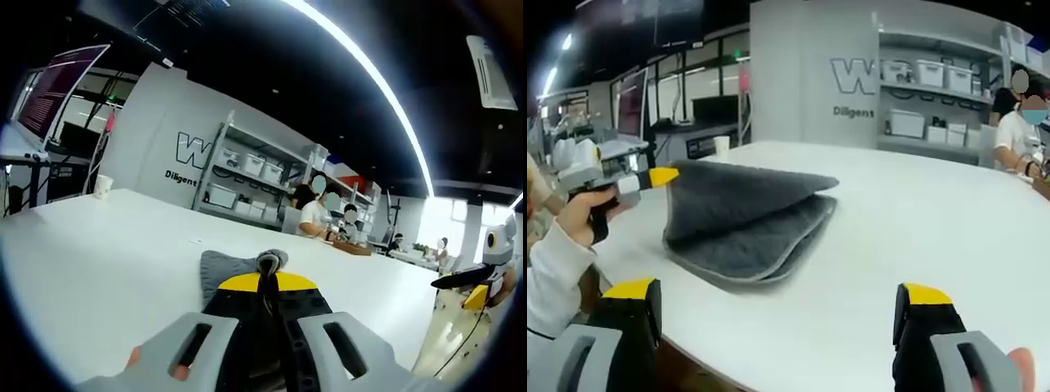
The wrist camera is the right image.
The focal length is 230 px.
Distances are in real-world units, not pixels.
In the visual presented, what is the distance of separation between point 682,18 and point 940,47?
261.3 centimetres

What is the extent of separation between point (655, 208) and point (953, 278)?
60.9cm

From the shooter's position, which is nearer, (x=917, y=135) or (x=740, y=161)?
(x=740, y=161)

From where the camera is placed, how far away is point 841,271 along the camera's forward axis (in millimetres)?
304

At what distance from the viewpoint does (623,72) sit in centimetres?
365.4

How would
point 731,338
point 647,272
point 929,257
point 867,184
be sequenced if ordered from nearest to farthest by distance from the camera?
point 731,338
point 647,272
point 929,257
point 867,184

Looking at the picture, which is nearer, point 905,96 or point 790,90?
point 905,96

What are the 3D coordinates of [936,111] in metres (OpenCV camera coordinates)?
(1.829, -0.988, 2.201)

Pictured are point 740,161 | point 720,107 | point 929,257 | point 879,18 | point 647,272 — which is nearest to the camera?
point 647,272

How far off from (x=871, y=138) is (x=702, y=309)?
280.7 centimetres

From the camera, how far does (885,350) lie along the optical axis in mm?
177

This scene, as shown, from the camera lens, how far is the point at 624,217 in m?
0.420

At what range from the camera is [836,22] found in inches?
87.77

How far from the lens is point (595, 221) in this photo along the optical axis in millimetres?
220

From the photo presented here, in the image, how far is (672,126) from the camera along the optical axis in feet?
8.045

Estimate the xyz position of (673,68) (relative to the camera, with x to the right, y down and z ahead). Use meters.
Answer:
(-2.391, -2.678, 3.733)

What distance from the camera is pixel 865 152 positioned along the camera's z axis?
1111 millimetres

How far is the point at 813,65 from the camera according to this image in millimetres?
2555

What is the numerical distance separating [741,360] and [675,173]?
0.861 ft

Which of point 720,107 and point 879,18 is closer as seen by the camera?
point 879,18

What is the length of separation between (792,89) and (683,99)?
254.2 centimetres

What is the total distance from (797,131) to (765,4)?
1913mm

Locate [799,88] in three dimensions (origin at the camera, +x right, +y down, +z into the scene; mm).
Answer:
(154, -1370, 2656)
